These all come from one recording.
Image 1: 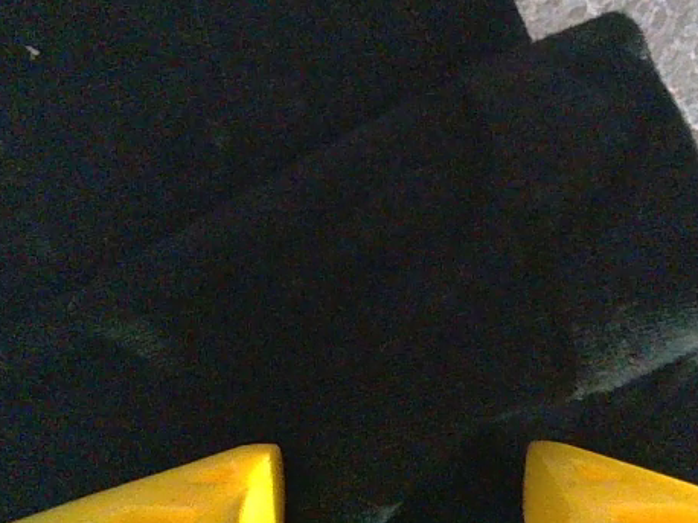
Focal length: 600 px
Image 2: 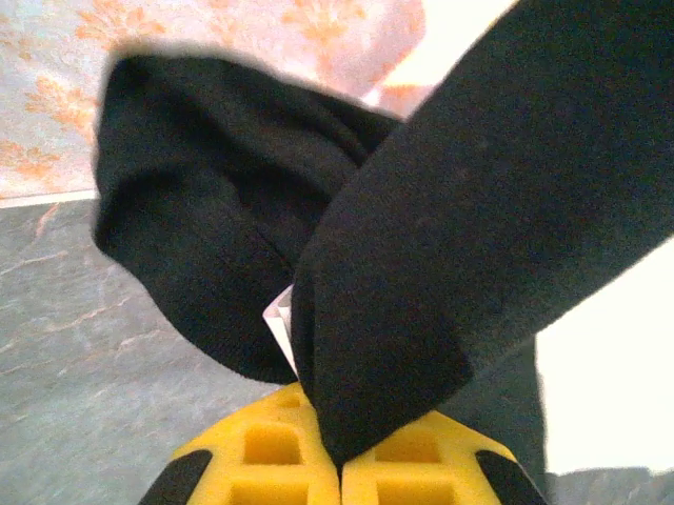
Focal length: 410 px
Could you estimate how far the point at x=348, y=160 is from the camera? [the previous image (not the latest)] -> Approx. 8.8 cm.
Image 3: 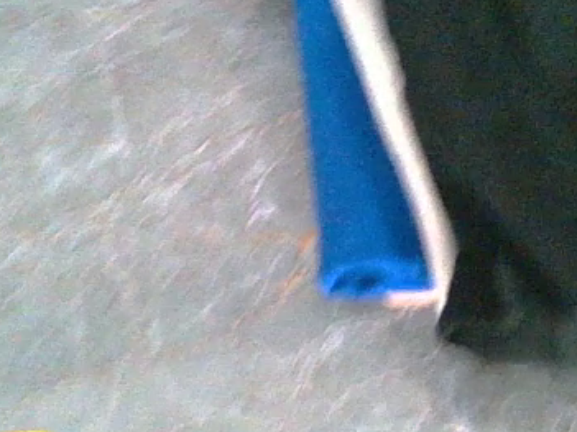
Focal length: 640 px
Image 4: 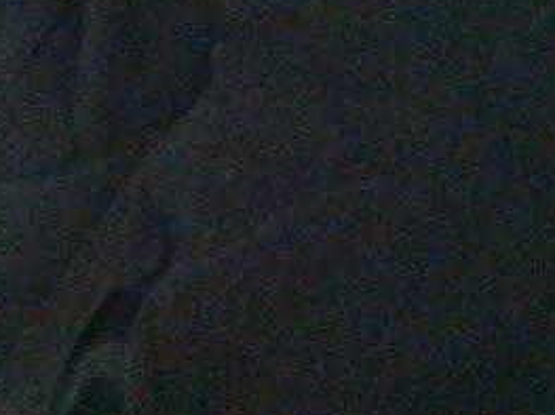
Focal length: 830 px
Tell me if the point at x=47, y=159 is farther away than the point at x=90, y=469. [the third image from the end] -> Yep.
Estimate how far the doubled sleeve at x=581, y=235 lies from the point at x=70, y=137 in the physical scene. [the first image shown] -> Approx. 7.7 cm.
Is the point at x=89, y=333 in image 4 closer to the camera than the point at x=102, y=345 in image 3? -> Yep.
